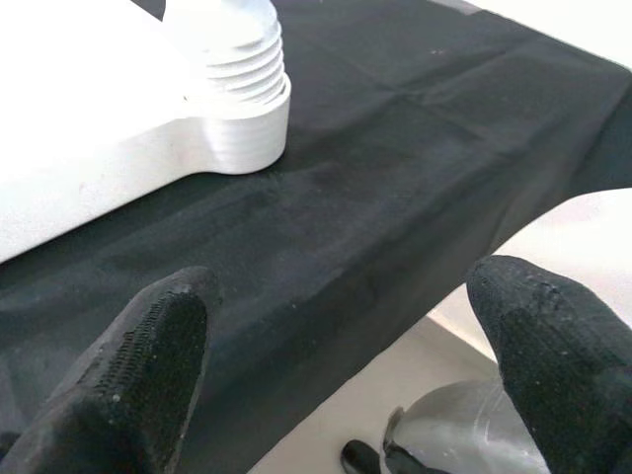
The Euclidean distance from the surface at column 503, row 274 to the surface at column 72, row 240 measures 22 cm.
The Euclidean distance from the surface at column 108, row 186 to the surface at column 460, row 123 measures 27 cm.
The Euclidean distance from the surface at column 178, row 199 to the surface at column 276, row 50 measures 11 cm.
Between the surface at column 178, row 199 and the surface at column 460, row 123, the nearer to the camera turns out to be the surface at column 178, row 199.
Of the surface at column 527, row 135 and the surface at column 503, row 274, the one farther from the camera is the surface at column 527, row 135.
